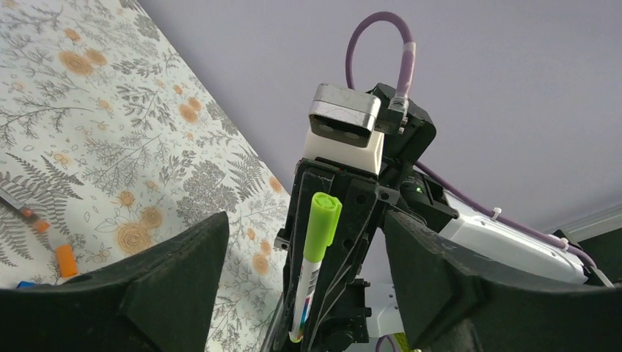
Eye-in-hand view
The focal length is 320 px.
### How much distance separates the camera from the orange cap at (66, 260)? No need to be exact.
Around 303 millimeters.

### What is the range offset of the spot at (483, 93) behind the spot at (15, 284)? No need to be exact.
Around 330 millimeters.

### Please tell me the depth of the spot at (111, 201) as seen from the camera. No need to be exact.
Around 379 millimeters.

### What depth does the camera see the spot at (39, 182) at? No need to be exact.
Around 326 millimeters.

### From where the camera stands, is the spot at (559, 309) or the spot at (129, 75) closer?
The spot at (559, 309).

